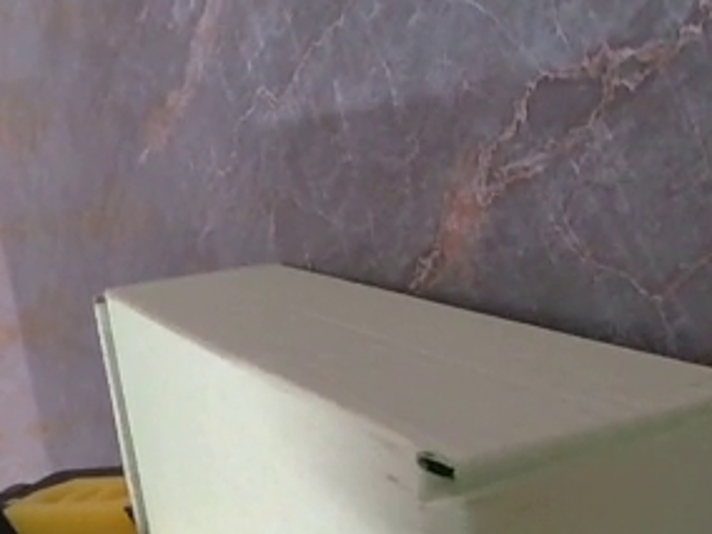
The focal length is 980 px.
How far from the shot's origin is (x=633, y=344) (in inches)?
4.94

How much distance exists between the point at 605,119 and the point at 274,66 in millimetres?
107

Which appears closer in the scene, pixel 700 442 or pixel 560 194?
pixel 700 442

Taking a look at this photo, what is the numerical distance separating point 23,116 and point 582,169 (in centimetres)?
41.0

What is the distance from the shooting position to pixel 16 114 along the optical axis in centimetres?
51.1

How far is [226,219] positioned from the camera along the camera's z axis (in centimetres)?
25.9

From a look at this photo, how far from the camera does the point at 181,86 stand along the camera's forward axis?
27.4 cm

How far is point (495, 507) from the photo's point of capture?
86mm

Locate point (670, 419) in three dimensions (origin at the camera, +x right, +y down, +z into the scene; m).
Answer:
(0.031, 0.015, 0.094)

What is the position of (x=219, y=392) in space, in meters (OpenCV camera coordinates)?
(-0.020, 0.019, 0.147)

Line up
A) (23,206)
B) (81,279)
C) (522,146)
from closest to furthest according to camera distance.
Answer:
(522,146), (81,279), (23,206)

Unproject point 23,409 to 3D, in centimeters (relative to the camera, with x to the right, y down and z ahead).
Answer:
(-23.6, 10.3, 72.3)

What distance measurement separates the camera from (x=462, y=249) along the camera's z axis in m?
0.160

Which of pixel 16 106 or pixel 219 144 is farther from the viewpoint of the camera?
pixel 16 106

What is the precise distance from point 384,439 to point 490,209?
6.3 centimetres

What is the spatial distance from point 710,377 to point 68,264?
0.397 meters

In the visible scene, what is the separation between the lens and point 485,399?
10.4cm

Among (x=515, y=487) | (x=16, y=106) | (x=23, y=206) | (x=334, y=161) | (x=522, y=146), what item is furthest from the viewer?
(x=23, y=206)

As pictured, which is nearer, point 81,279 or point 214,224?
point 214,224

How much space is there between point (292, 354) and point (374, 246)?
0.056 meters

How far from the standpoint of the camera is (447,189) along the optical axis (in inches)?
6.35

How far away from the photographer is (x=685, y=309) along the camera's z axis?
116 mm

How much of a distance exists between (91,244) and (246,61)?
20.2cm
